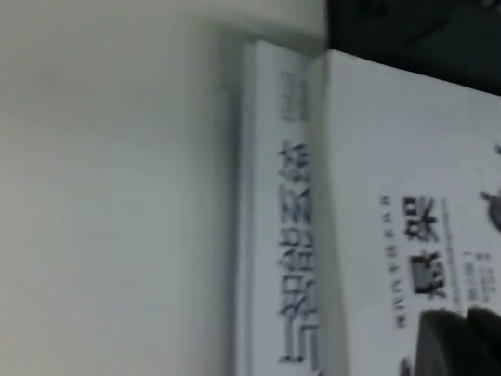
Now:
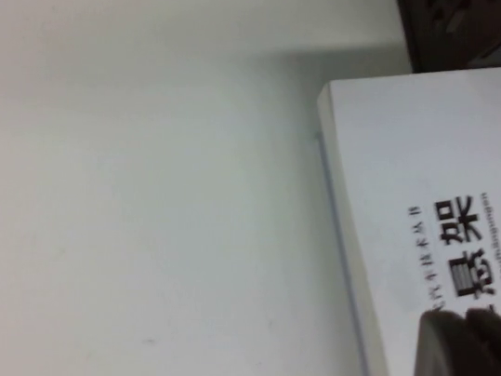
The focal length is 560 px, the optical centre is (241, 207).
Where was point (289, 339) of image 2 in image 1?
[223, 295]
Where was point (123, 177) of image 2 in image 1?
[84, 77]
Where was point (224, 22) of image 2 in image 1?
out of view
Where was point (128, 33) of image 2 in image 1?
out of view
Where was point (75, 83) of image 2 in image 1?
out of view
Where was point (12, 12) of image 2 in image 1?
out of view
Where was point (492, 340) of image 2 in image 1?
on the gripper
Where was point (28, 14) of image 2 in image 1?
out of view
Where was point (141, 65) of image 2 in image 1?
out of view
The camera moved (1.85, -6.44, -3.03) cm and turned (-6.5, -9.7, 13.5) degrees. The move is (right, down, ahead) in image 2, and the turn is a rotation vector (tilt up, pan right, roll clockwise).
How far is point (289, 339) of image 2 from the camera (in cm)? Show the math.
Same point in image 1: (223, 295)
Lens distortion: small
Without the rotation = (223, 295) rotated by (6.5, 9.7, -13.5) degrees = (331, 222)
Shift in y = 222 - 339 = -117 px
Pixels from centre = 222 - 207 = 15 px
Depth = (focal length · move down - pixels from centre · move ahead) / shift = (560 · (-6.44) - 15 · (-3.03)) / (-117) = (-3606.4 - (-45.45)) / (-117) = -3560.95 / (-117) = 30.4 cm
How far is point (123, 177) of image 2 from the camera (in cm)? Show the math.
Same point in image 1: (84, 77)
Lens distortion: small
Without the rotation = (84, 77) rotated by (6.5, 9.7, -13.5) degrees = (146, 44)
Shift in y = 44 - 177 = -133 px
Pixels from centre = 44 - 207 = -163 px
Depth = (focal length · move down - pixels from centre · move ahead) / shift = (560 · (-6.44) - (-163) · (-3.03)) / (-133) = (-3606.4 - 493.89) / (-133) = -4100.29 / (-133) = 30.8 cm
